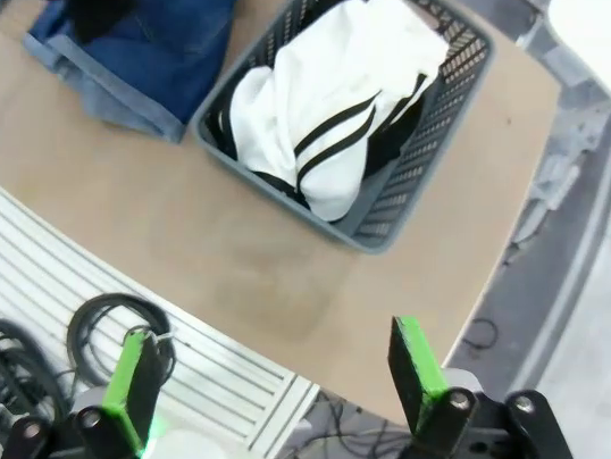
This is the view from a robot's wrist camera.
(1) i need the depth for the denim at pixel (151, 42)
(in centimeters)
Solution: Roughly 44.8 cm.
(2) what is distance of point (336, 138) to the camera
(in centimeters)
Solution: Roughly 37.3 cm.
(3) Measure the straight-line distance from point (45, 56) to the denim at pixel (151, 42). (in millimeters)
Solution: Roughly 164 mm.
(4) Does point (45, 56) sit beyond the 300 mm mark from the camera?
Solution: Yep.
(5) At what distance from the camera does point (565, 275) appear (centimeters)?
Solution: Roughly 155.0 cm.
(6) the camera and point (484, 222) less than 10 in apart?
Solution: Nope.
